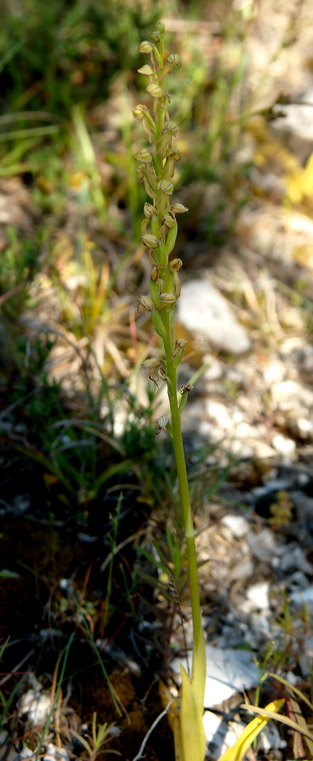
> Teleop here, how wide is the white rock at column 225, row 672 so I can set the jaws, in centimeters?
around 2.5 centimetres
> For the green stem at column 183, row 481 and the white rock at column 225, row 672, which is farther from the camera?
the white rock
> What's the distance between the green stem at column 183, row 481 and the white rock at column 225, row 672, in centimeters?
around 12.9 centimetres
